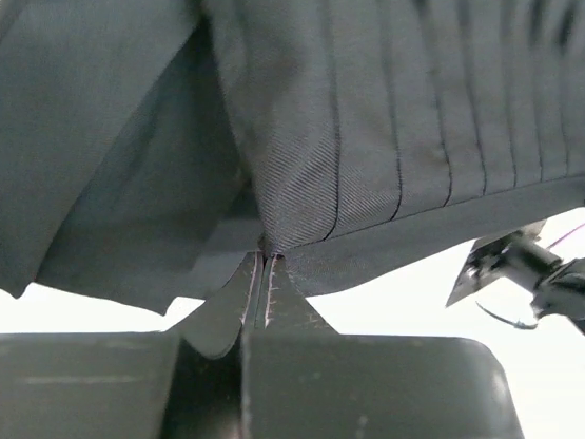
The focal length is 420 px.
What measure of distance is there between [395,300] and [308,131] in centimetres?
31.4

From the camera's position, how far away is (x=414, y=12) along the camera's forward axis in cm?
21.2

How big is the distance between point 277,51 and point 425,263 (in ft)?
1.083

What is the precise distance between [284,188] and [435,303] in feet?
1.340

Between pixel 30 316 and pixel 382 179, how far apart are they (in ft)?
0.625

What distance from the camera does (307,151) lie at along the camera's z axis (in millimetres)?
167

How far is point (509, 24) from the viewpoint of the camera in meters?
0.256

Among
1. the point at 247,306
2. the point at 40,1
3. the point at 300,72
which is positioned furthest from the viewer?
the point at 300,72

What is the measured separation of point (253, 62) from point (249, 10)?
2.0 cm

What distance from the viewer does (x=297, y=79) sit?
0.549ft

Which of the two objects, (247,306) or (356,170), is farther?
(356,170)

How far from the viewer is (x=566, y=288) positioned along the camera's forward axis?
468 mm

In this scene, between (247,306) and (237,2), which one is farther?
(237,2)

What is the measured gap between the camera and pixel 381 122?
7.76 inches

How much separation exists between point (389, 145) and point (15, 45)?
0.156 m

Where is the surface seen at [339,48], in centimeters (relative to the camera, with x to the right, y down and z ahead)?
(2.1, -7.5, 17.9)

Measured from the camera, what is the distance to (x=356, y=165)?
7.24 inches

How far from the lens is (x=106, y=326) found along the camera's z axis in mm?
239

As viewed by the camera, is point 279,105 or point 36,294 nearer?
point 279,105

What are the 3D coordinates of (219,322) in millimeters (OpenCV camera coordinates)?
(-15, 21, 84)

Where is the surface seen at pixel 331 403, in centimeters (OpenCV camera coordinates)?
(0.3, 1.4, 3.1)

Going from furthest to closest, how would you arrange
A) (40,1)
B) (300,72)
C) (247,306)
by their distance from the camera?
(300,72), (40,1), (247,306)

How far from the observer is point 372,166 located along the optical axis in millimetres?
191
